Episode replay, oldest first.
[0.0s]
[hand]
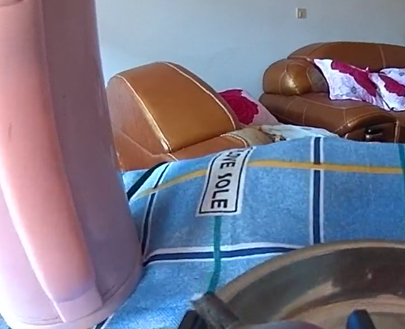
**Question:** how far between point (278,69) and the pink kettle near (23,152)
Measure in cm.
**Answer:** Approximately 253 cm

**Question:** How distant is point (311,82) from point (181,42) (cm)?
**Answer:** Approximately 94 cm

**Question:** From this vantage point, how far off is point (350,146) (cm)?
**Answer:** Approximately 29 cm

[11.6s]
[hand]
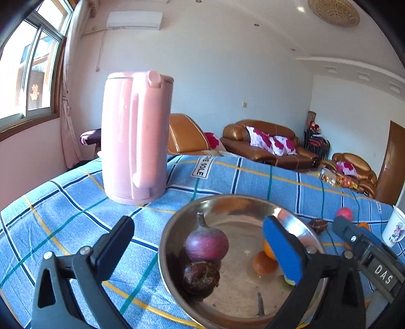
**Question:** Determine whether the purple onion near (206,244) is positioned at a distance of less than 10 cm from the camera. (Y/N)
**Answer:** N

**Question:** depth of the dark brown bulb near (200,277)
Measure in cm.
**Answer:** Approximately 13 cm

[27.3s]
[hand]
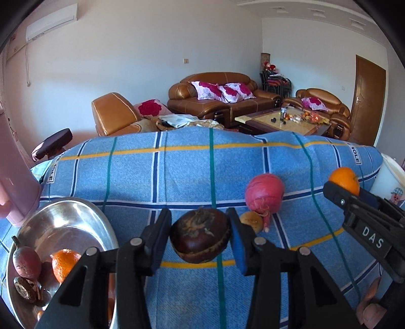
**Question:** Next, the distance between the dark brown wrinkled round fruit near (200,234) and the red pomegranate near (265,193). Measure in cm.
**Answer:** Approximately 10 cm

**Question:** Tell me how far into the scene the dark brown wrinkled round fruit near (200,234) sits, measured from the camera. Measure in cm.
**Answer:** Approximately 9 cm

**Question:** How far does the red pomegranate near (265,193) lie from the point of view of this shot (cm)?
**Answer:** Approximately 16 cm

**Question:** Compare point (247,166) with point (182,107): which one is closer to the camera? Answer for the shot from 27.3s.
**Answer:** Point (247,166)

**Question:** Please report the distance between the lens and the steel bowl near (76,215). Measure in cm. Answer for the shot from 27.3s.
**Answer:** Approximately 16 cm

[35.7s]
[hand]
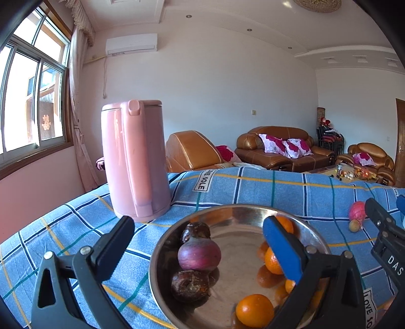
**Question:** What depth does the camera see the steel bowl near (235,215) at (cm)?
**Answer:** Approximately 26 cm

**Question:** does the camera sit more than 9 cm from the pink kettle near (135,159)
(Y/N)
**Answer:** Y

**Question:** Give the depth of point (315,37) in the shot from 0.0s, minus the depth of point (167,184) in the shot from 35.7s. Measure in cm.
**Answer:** 235 cm

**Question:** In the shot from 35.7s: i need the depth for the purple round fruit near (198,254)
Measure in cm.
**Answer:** Approximately 16 cm

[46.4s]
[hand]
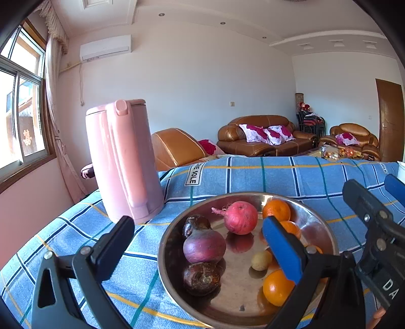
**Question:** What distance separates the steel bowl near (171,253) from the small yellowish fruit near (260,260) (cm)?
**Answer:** Approximately 11 cm

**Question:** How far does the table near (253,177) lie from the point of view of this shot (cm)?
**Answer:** Approximately 32 cm

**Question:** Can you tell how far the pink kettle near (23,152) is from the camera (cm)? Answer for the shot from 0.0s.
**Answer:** Approximately 12 cm

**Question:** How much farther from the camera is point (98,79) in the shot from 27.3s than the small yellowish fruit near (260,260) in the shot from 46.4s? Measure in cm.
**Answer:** 136 cm

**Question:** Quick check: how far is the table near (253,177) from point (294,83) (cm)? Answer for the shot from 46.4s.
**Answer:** Approximately 477 cm

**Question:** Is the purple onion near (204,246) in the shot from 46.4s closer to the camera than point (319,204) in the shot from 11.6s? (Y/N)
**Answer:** Y

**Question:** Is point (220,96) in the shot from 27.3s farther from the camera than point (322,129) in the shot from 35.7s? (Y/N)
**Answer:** N

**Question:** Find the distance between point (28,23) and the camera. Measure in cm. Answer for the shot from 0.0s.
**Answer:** Approximately 10 cm

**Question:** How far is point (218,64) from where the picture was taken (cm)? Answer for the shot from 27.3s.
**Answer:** Approximately 253 cm

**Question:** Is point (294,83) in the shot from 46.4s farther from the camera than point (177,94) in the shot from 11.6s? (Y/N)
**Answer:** Y

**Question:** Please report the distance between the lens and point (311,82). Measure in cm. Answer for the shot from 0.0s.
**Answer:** Approximately 229 cm

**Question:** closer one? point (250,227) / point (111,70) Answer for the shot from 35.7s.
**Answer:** Point (250,227)

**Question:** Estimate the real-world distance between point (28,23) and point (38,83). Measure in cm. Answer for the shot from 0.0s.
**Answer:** Approximately 2 cm

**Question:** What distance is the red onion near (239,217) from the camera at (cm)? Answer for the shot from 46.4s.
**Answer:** Approximately 21 cm

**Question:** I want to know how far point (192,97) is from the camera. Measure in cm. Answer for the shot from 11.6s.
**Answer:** Approximately 222 cm

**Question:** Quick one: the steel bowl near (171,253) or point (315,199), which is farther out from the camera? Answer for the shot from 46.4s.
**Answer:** Point (315,199)

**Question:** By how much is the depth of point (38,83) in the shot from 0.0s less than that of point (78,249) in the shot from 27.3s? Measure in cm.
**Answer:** 2 cm

